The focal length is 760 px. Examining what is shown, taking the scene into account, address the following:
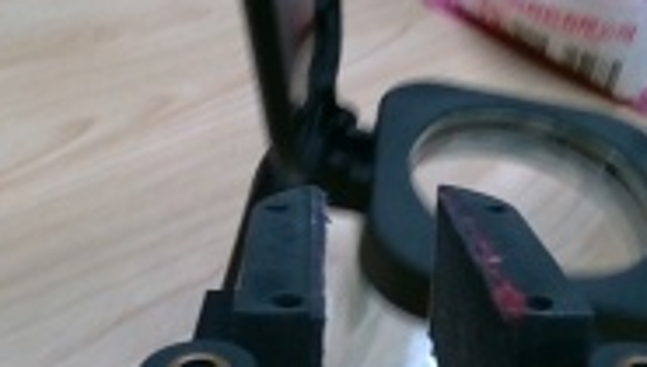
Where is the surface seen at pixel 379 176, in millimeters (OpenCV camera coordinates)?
(12, -1, 163)

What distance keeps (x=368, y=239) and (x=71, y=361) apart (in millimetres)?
109

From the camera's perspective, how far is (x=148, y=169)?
0.923 ft

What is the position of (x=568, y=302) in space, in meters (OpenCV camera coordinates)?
(0.024, 0.012, 0.075)

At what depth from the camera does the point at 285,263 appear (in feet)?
0.271

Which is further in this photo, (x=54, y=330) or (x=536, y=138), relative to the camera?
(x=54, y=330)

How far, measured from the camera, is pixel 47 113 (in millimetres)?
298

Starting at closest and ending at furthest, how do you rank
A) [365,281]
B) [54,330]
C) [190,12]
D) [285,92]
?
[285,92]
[365,281]
[54,330]
[190,12]

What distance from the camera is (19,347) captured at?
212 millimetres

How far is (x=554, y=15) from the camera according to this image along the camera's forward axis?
0.355m

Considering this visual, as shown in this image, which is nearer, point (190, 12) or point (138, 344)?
point (138, 344)

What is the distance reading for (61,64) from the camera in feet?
1.073

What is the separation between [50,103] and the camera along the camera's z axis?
30.4 centimetres

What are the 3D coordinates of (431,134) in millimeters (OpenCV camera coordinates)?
(26, -12, 183)

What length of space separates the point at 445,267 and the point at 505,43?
32.9cm

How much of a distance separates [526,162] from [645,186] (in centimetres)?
2.9

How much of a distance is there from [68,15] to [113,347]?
199mm

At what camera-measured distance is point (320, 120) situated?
0.162 metres

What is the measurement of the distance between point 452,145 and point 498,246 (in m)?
0.103

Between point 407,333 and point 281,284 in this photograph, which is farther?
point 407,333

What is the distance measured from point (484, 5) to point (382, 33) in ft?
0.172

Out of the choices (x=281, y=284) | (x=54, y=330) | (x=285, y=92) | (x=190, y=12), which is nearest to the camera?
(x=281, y=284)

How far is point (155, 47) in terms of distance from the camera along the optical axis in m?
0.349
